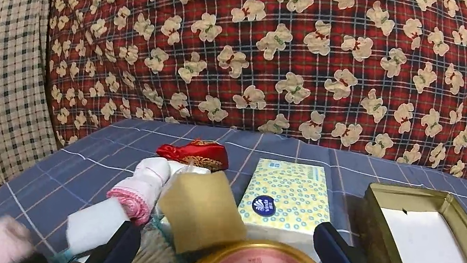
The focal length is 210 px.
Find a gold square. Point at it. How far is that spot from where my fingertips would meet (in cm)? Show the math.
Where the fingertips would meet: pixel (228, 220), depth ~ 12.9 cm
Gold square: pixel (202, 215), depth ~ 14.8 cm
Ahead = object depth - fingertip depth = 14.8 - 12.9 = 1.9 cm
Right of the fingertips ~ -1.8 cm
Down from the fingertips ~ 0.1 cm
Straight-line distance = sqrt(ahead**2 + right**2 + down**2) = sqrt(1.9**2 + (-1.8)**2 + 0.1**2) = 2.6 cm
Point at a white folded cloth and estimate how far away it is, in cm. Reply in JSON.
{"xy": [93, 228], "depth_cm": 14.0}
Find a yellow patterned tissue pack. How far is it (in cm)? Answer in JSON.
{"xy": [287, 197], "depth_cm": 20.5}
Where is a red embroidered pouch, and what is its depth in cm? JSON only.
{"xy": [196, 154], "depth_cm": 30.2}
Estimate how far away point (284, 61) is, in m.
0.400
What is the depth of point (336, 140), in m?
0.458
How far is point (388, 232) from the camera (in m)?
0.151
